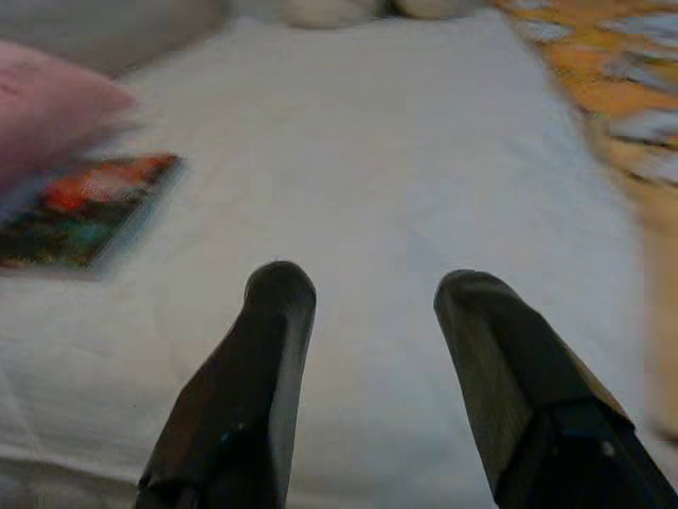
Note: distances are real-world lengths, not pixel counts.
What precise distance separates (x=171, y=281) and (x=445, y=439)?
25.6cm

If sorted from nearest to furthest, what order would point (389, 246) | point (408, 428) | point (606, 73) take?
point (408, 428) < point (389, 246) < point (606, 73)

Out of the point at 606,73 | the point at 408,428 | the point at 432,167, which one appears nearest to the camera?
the point at 408,428

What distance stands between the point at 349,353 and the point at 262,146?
0.358 metres

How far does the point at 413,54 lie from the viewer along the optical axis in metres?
0.833

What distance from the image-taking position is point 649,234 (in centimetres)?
35.3

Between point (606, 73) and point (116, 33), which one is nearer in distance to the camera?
point (606, 73)

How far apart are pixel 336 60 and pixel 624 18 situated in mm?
576

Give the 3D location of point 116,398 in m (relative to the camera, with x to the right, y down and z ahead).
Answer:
(-0.168, 0.105, 0.317)

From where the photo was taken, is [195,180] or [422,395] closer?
[422,395]

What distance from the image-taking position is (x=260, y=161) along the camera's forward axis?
531 mm

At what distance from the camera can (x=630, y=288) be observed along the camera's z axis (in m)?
0.311

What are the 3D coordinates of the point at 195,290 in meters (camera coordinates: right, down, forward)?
(-0.124, 0.029, 0.362)

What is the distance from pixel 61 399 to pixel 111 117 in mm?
402

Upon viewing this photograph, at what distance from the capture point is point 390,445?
0.266 meters

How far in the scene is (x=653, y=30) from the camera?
78.0 cm

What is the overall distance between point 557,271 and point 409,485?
0.631 feet

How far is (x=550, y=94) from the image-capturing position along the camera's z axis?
61.3 centimetres

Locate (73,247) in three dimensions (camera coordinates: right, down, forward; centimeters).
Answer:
(-24.2, -0.8, 38.5)

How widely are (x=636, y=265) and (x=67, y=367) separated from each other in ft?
1.473

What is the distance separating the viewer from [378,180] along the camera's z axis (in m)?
0.469

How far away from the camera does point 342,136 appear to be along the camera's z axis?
56.7cm
